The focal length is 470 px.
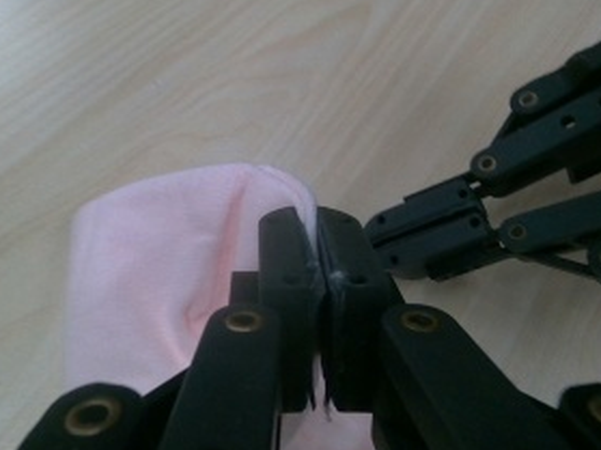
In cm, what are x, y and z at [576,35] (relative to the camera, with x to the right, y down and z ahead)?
(14.4, -10.0, 25.5)

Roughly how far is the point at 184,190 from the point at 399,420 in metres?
0.11

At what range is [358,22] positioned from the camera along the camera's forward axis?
9.03 inches

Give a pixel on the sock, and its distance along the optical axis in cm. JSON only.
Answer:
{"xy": [160, 272], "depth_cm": 15.4}

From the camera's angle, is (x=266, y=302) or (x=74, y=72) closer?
(x=266, y=302)

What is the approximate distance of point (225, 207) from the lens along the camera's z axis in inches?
6.13

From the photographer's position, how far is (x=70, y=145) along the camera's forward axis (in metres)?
0.17

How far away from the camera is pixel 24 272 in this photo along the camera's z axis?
0.15 meters

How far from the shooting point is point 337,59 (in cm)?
21.6

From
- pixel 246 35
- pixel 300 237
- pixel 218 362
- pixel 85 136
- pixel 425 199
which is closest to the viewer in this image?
pixel 218 362

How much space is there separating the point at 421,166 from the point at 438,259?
6.0 cm

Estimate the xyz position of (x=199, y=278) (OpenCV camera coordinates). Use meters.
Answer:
(-0.034, 0.018, 0.153)

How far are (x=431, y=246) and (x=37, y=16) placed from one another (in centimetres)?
19.5

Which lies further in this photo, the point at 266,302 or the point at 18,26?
the point at 18,26

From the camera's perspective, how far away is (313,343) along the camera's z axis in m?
0.08

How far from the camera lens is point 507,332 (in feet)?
0.57

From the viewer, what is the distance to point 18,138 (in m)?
0.17

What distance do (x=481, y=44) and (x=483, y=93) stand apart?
0.03 m
